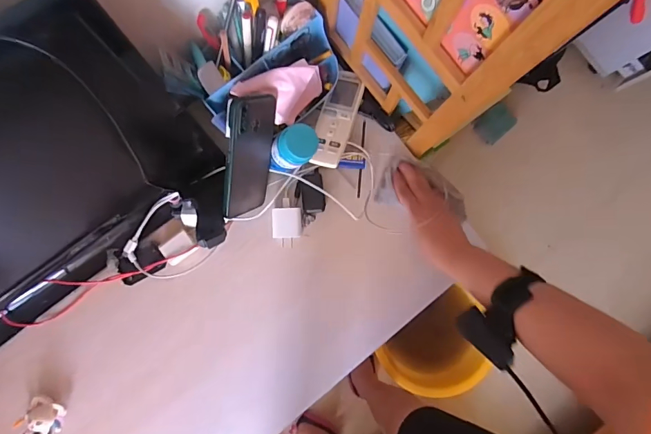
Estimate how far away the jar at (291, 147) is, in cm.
57.8
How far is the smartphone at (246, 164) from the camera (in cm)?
55.5
